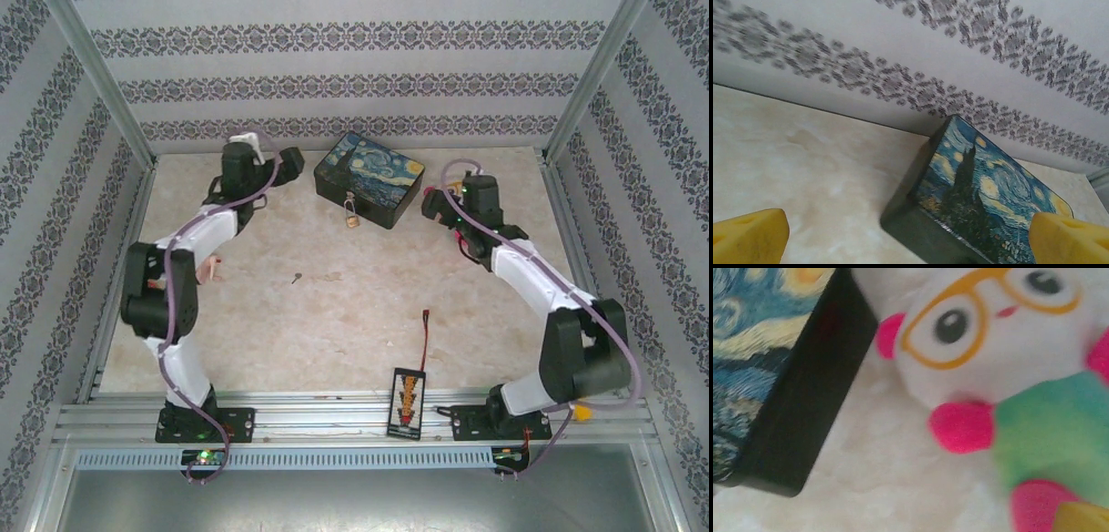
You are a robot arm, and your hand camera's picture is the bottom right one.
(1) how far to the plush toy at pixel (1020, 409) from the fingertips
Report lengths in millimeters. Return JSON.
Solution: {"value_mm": 126}
